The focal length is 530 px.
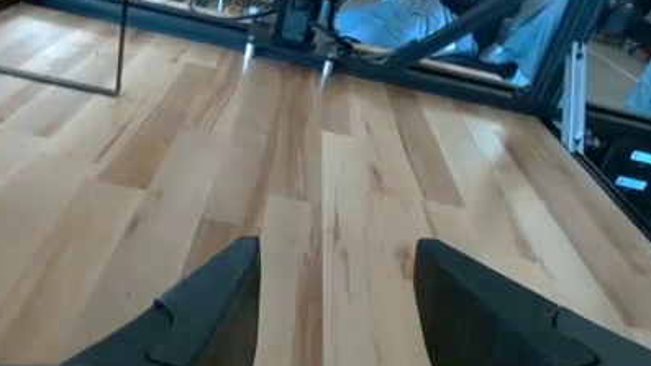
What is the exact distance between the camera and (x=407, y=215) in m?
0.446

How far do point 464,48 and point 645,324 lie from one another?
499 millimetres

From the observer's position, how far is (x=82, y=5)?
69.1 centimetres

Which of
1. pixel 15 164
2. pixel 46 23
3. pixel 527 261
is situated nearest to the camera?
pixel 15 164

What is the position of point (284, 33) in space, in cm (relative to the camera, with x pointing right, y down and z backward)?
(-5.6, -20.1, -70.9)

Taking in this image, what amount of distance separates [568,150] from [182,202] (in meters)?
0.508

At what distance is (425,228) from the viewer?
435 millimetres

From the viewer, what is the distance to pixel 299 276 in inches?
13.66

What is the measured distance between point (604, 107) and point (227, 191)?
65.4 centimetres

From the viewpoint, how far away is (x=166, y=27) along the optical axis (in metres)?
0.704

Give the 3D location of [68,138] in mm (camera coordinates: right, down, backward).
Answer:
(-209, -36, -419)

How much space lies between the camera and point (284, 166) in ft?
1.527

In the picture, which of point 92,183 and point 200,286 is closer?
point 200,286

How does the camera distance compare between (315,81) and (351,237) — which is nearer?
(351,237)

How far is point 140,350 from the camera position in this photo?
0.200ft

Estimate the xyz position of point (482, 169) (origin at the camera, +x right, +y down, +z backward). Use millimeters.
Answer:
(164, -14, -565)

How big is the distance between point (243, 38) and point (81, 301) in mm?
504

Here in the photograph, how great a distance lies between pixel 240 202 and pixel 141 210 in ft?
0.244

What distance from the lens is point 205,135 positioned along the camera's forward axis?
0.482 m

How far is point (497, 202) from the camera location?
50.5cm

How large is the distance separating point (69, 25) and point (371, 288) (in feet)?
1.739

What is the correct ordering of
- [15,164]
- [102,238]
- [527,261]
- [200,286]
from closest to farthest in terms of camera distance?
[200,286]
[102,238]
[15,164]
[527,261]

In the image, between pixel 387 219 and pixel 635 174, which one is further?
pixel 635 174
